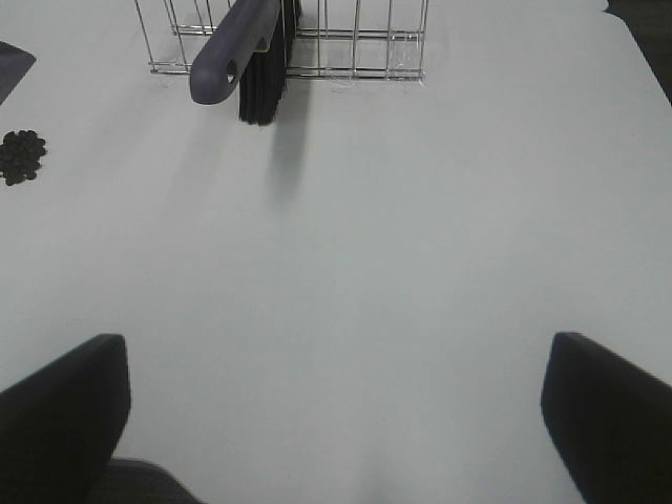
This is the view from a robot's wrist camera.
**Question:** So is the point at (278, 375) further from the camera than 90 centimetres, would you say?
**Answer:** No

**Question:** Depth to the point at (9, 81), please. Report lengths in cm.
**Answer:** ~57.0 centimetres

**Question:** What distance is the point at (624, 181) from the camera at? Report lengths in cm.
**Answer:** ~48.2 centimetres

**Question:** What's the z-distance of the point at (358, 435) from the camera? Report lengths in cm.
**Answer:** ~33.9 centimetres

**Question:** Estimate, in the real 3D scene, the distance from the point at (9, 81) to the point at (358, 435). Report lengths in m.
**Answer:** ~0.522 metres

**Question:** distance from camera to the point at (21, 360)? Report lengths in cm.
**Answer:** ~37.2 centimetres

